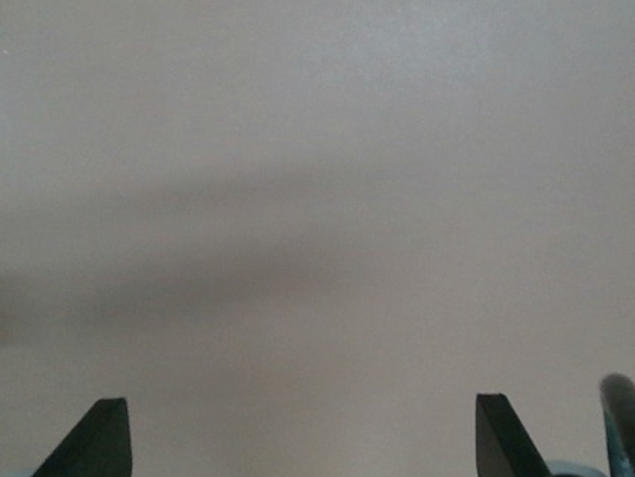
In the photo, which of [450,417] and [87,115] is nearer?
[87,115]

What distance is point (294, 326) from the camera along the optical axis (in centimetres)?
64.2

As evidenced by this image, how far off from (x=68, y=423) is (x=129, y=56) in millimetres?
407

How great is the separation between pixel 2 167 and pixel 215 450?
38.2 cm

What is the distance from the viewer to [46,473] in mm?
121

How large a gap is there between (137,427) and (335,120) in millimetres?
405

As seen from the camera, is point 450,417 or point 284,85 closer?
point 284,85

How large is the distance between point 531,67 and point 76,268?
0.516 m

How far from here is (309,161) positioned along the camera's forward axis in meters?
0.599

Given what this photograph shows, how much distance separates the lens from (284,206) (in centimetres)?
61.1

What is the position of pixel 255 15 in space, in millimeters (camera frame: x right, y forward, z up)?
(-61, 565, 220)

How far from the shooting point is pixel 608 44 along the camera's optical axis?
0.561m

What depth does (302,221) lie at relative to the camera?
61.4cm

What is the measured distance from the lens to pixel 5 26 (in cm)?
57.5

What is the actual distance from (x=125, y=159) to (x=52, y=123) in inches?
3.20

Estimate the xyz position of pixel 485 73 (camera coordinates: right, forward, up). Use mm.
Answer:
(169, 572, 167)

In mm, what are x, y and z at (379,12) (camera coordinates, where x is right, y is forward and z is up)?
(61, 561, 223)

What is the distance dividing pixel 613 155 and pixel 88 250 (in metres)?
0.556

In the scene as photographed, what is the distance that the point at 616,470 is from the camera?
12.4 centimetres

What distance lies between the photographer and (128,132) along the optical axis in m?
0.597

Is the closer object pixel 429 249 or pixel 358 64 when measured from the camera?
pixel 358 64
